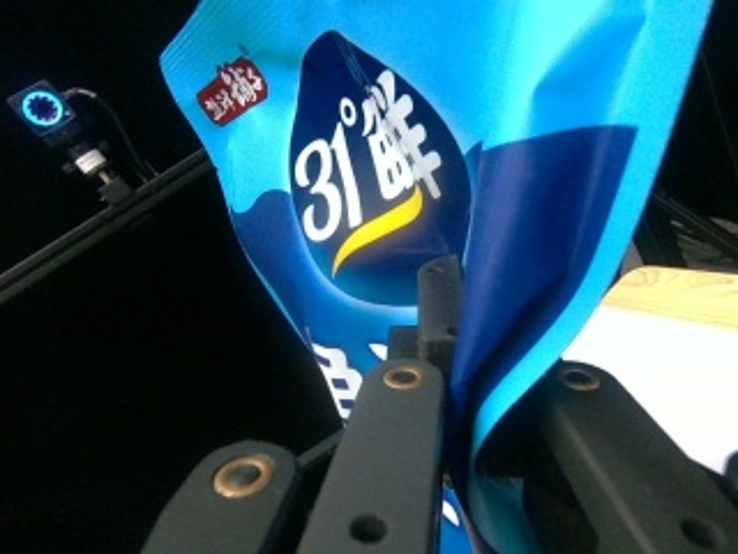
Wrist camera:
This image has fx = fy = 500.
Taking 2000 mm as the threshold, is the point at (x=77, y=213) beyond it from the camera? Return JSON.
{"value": false}
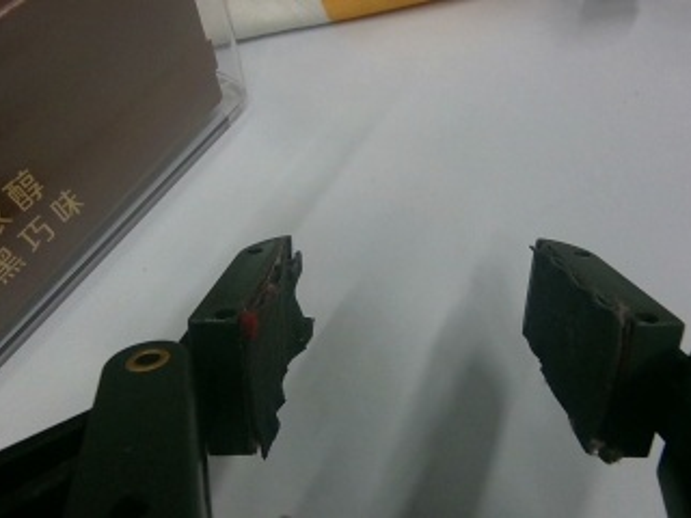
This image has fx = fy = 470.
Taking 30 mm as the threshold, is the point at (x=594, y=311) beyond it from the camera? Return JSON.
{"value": true}
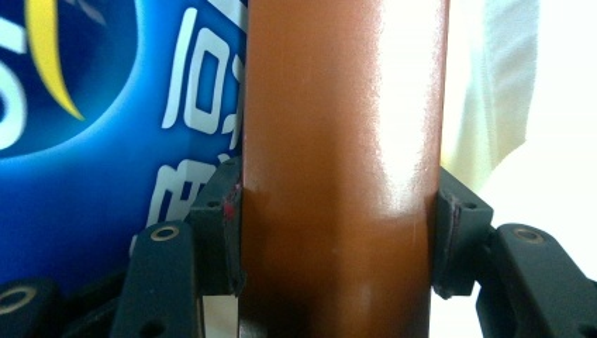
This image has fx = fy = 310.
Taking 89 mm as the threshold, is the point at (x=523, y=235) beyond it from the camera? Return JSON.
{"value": false}
